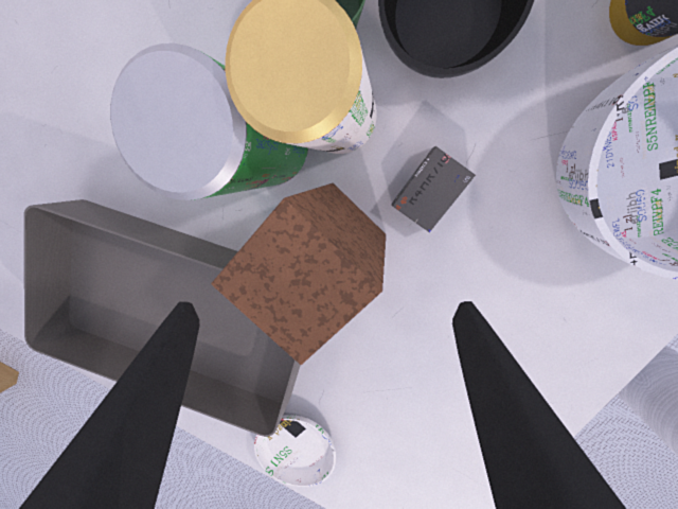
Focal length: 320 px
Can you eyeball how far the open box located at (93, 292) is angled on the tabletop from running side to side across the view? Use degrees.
17°
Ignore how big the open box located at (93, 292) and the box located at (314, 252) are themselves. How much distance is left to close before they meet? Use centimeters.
1.3 cm
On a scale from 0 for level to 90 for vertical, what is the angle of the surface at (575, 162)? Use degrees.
87°
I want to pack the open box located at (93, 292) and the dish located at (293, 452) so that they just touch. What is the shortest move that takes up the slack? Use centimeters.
0.7 cm
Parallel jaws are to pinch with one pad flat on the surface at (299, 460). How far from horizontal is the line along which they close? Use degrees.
90°
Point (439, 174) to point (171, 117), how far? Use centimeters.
16.7 cm
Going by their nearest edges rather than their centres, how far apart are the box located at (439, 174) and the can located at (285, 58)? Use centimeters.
4.2 cm
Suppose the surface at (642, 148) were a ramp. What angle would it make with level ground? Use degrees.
0°
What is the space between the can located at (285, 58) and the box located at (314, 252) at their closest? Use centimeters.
2.2 cm
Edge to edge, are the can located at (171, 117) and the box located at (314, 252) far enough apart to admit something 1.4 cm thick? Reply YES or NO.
YES
